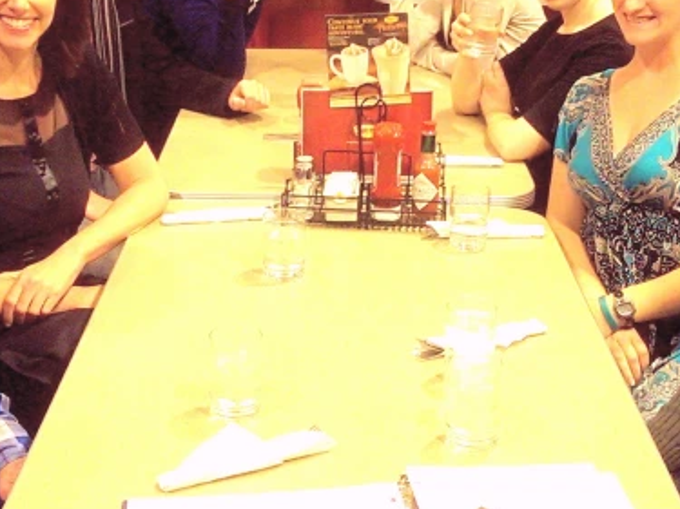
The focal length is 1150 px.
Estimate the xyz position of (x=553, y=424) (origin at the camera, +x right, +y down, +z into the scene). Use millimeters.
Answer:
(273, 217, 1477)

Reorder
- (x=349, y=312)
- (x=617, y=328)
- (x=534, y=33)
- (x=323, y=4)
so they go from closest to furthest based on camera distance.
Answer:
(x=349, y=312), (x=617, y=328), (x=534, y=33), (x=323, y=4)

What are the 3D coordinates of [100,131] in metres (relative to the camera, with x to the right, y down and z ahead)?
(-0.49, -0.25, 2.33)

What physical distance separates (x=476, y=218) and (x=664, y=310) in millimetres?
379

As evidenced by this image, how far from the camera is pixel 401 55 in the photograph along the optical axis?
2.43m

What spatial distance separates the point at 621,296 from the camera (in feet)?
6.93

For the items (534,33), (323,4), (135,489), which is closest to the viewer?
(135,489)

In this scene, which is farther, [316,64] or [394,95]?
[316,64]

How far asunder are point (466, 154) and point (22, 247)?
98 cm

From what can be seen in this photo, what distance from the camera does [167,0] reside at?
2.99 meters

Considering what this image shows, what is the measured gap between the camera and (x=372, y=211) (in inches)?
85.7

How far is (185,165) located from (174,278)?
616 millimetres

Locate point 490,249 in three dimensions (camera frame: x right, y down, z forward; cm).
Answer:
(27, -1, 207)

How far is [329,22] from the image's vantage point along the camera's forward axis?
8.14 ft

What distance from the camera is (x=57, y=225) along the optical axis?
7.44 feet

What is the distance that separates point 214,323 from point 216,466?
1.39 ft

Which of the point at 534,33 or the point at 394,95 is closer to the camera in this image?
the point at 394,95

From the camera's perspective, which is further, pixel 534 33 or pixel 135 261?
pixel 534 33

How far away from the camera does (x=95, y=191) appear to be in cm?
292

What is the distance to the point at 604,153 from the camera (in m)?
2.18

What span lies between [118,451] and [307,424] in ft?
0.78

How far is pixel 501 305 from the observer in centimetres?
183

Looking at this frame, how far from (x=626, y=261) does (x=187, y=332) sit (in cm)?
93
